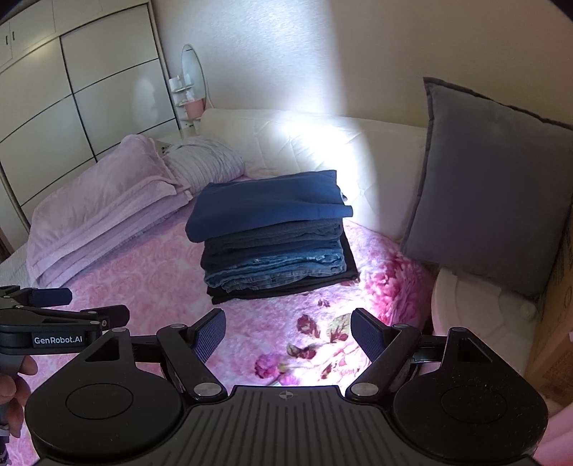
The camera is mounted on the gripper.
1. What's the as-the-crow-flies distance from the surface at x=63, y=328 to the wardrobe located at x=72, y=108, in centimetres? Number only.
231.5
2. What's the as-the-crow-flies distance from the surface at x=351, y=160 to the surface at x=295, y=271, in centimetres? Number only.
42.7
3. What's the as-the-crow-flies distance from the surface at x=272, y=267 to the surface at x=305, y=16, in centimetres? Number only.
106.6
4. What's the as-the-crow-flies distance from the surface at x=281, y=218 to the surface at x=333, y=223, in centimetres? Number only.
12.9
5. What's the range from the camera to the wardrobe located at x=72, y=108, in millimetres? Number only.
1446
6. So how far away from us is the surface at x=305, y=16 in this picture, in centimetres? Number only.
83.8
